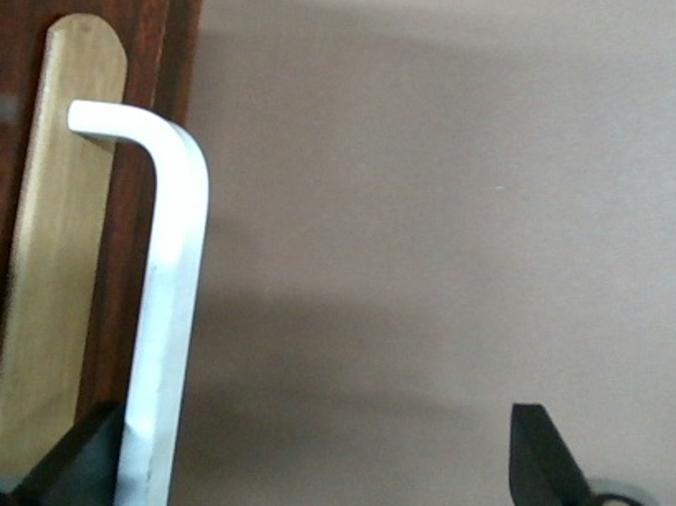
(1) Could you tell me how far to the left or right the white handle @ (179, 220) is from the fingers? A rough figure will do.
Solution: left by 3 cm
